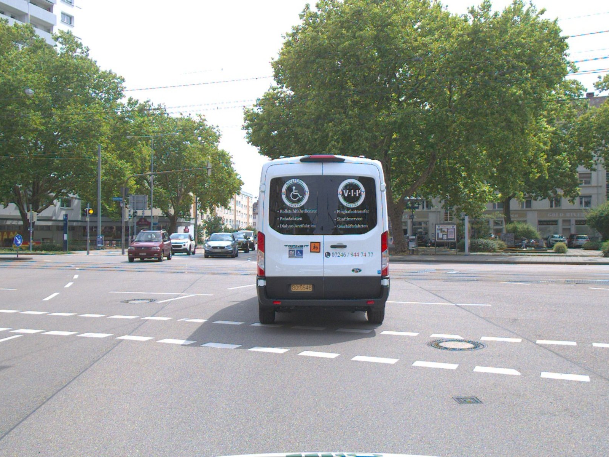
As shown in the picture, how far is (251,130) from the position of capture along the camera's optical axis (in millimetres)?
43478

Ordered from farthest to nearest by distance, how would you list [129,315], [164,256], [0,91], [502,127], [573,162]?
[573,162] > [0,91] > [502,127] > [164,256] > [129,315]

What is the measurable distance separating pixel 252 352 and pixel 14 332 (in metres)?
4.38

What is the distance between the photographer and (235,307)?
39.3 ft

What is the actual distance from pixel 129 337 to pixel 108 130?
52571 millimetres

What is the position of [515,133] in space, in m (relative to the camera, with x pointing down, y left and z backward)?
(-5.48, -12.76, -37.12)

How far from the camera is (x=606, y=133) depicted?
68.1 m

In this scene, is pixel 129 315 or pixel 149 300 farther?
pixel 149 300

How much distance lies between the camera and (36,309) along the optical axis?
12219 mm

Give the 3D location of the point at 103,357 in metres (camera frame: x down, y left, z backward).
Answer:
(1.48, 2.43, -7.42)

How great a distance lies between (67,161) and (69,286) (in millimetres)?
51328

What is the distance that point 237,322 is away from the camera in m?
10.0

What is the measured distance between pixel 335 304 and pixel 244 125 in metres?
36.5

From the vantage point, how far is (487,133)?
45.8m

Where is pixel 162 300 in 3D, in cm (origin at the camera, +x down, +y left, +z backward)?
(149, 309, -1337)

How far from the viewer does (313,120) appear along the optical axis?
40.7 meters

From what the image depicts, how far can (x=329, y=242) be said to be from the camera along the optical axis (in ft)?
28.6

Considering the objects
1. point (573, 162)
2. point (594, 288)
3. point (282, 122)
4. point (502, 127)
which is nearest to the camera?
point (594, 288)

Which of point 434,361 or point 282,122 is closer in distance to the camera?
point 434,361

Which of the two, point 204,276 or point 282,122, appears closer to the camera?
point 204,276

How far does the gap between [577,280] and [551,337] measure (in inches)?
375

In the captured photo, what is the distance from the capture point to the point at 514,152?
4067 centimetres

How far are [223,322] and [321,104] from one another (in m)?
30.3
